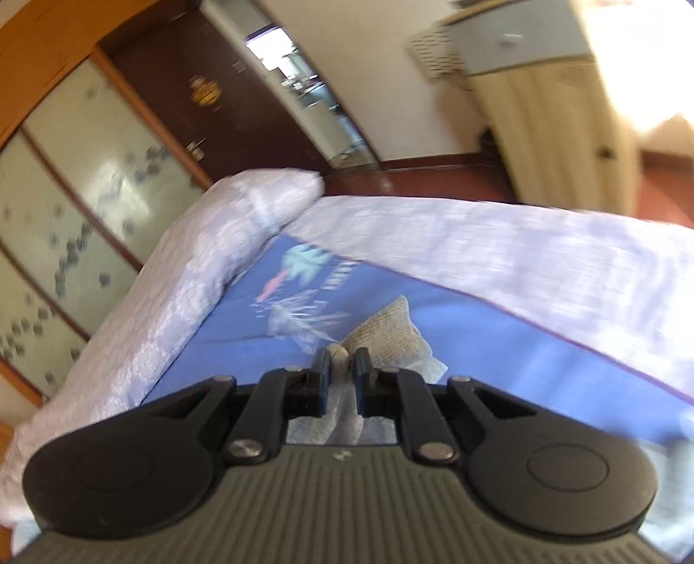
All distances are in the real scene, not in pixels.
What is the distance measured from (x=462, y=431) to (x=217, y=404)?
60 mm

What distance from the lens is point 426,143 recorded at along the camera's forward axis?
148.2cm

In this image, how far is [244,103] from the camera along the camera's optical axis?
1.990m

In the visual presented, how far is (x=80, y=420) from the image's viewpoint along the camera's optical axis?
67.9cm

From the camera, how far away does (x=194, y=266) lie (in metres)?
0.697

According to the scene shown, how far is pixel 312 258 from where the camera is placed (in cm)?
58.0

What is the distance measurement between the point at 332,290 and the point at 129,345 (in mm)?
619

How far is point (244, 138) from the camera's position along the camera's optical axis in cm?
204.8

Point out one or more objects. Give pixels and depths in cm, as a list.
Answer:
- blue sheet (499, 347): 25.1 cm

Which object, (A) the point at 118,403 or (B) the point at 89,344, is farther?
(B) the point at 89,344

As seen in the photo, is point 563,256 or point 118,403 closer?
point 563,256

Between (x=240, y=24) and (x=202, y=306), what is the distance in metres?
2.367

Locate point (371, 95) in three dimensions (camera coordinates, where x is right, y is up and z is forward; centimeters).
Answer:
(15.4, 92.9, 145.7)

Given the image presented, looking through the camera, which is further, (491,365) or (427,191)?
(427,191)

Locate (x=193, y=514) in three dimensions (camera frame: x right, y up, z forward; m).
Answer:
(-0.023, -0.037, 0.037)

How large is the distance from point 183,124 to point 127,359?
1724mm

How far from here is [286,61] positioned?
2.148 metres

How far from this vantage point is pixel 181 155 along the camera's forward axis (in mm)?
1679
